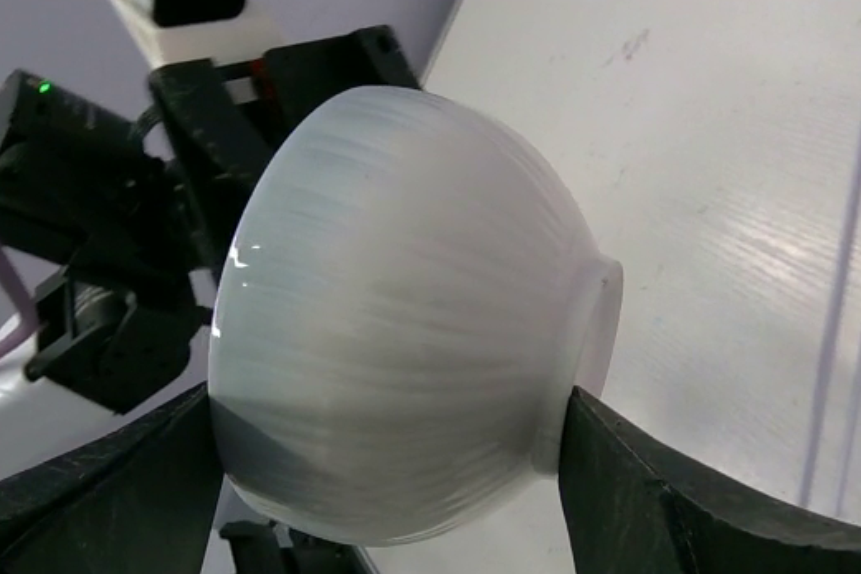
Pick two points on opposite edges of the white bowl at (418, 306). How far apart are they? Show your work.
Real span ~ 9.7 cm
Edge pixels: (342, 542), (483, 117)
Apparent span = sqrt((483 - 342)**2 + (542 - 117)**2) = 448 px
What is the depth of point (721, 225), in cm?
43.2
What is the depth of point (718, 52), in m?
0.454
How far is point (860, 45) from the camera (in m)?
0.384
